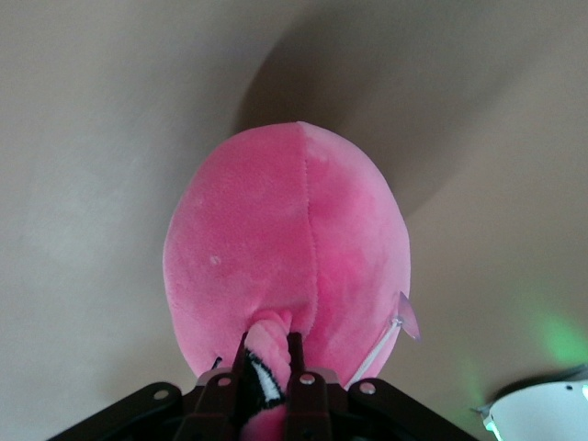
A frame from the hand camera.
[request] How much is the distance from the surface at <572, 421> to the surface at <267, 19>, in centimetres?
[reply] 61.7 centimetres
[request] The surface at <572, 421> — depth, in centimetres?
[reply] 48.0 centimetres
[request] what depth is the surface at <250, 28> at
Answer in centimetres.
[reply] 20.6 centimetres
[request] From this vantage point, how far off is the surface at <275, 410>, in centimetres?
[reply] 11.6 centimetres
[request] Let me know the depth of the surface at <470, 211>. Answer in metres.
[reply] 0.303 metres
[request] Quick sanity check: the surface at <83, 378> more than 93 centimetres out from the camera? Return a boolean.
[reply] False
